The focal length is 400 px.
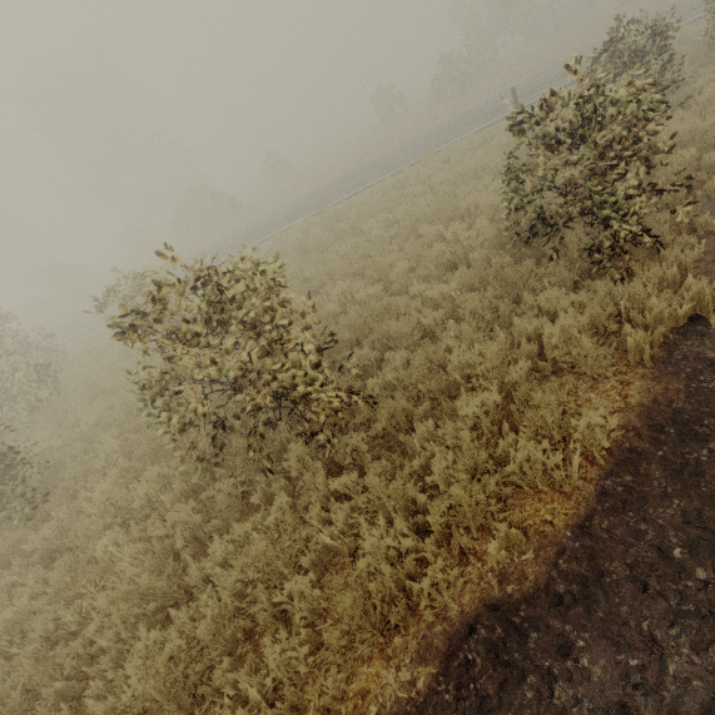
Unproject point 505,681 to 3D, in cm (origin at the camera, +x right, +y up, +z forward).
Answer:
(104, -227, 289)

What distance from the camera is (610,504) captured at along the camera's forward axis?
3.44 m

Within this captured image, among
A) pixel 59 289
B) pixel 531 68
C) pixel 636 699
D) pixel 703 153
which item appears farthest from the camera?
pixel 59 289

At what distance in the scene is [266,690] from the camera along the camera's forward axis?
3.46 meters

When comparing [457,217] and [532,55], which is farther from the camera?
[532,55]

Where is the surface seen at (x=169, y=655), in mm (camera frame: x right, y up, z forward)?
(-1714, -2714, 3782)

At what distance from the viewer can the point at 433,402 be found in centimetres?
523

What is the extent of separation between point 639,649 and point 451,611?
129 cm

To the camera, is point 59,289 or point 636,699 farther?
point 59,289

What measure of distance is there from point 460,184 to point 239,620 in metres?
11.0

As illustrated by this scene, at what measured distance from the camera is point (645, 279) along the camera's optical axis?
485cm

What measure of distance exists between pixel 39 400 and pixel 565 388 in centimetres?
1284

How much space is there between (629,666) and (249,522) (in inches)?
146

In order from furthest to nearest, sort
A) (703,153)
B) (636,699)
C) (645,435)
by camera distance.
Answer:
(703,153)
(645,435)
(636,699)

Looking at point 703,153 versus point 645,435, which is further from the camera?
point 703,153

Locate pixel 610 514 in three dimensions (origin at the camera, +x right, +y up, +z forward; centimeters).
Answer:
(213, -131, 339)

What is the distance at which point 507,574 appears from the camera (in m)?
3.39

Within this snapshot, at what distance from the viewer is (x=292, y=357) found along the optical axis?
456cm

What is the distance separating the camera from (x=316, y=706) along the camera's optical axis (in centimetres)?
328

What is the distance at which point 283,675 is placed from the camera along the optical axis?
3.34 metres

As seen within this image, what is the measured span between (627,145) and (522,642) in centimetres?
541

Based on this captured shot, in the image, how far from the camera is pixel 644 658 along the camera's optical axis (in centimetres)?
267
